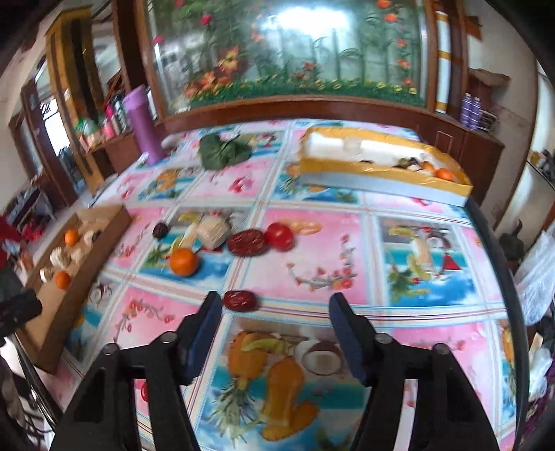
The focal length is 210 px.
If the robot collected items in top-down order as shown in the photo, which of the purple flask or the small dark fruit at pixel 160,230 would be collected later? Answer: The small dark fruit.
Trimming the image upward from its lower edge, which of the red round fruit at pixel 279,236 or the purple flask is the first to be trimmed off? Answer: The red round fruit.
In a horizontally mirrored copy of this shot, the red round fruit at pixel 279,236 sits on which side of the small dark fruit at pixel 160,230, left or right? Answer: Left.
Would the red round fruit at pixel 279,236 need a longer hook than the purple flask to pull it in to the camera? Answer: No.
